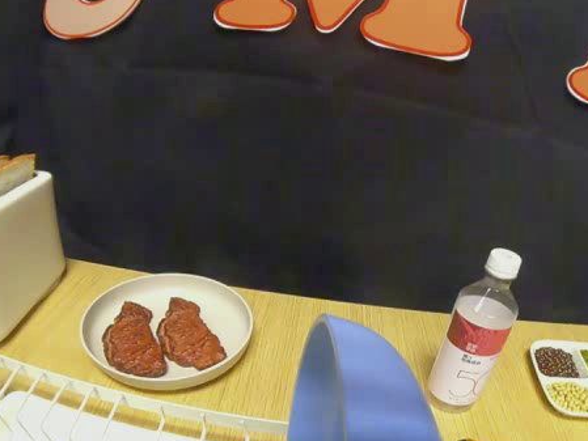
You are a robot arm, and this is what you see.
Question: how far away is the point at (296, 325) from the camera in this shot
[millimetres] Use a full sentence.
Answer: From the viewpoint of this photo, the point at (296, 325) is 510 millimetres away.

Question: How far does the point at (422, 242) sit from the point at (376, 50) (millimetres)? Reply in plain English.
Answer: Straight-line distance, the point at (376, 50) to the point at (422, 242): 313 millimetres.

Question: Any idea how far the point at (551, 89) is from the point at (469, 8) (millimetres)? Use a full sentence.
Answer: From the point at (551, 89) to the point at (469, 8) it is 167 millimetres.

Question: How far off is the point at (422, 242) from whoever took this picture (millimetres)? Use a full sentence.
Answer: The point at (422, 242) appears at a camera distance of 588 millimetres.

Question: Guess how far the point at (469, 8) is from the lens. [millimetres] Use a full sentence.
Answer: As far as I can tell, the point at (469, 8) is 460 millimetres from the camera.

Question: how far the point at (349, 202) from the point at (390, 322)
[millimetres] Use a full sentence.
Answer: The 3D distance between the point at (349, 202) and the point at (390, 322) comes to 196 millimetres.

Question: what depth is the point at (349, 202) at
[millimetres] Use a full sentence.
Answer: Measured from the camera, the point at (349, 202) is 589 millimetres away.

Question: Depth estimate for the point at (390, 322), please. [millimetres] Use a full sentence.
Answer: In camera coordinates, the point at (390, 322) has a depth of 532 millimetres.

